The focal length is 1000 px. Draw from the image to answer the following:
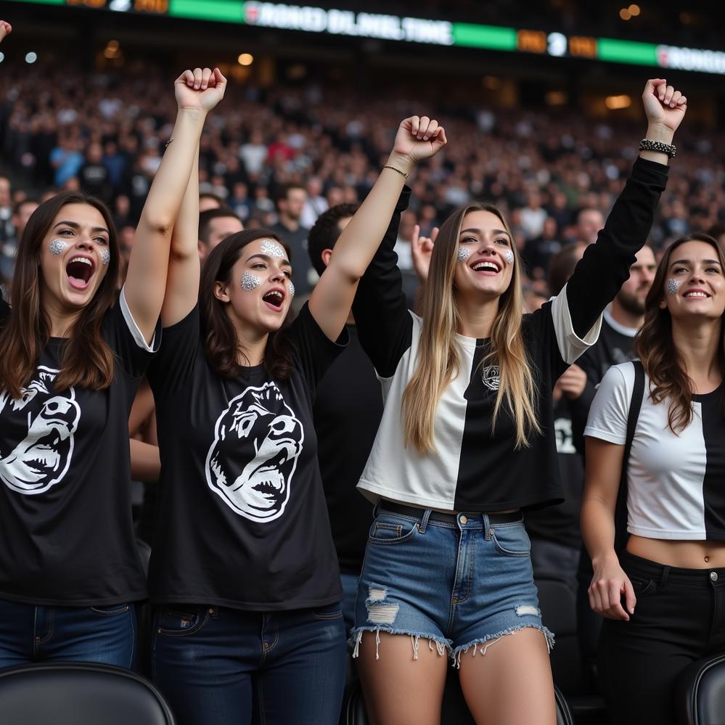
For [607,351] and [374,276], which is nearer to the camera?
[374,276]

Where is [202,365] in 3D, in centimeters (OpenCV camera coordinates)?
(-41, 1, 254)

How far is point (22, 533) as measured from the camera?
2294 millimetres

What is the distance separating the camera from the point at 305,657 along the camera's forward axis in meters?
2.37

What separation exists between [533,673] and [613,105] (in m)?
27.9

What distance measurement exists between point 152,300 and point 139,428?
0.77 metres

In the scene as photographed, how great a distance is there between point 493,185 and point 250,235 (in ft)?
46.0

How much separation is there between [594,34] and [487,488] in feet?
71.2

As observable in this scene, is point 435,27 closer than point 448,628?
No

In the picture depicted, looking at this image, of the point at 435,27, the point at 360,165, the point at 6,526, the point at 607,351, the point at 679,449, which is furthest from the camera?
the point at 435,27

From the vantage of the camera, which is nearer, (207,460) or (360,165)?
(207,460)

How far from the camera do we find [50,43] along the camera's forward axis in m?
22.1

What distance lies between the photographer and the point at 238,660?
2.33 meters

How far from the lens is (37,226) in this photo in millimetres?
2590

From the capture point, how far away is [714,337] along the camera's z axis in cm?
295

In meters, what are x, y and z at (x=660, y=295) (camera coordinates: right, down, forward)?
(0.89, -0.20, 2.99)

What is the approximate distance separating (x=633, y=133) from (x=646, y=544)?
77.9ft

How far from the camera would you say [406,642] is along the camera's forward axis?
8.03 ft

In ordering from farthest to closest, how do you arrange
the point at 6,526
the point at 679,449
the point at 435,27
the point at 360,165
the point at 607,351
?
the point at 435,27, the point at 360,165, the point at 607,351, the point at 679,449, the point at 6,526

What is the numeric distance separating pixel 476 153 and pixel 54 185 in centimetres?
885

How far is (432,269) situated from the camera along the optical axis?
2.81 metres

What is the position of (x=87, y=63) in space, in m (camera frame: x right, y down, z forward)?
(-5.59, -6.08, 20.27)

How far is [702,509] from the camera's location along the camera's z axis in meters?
2.68
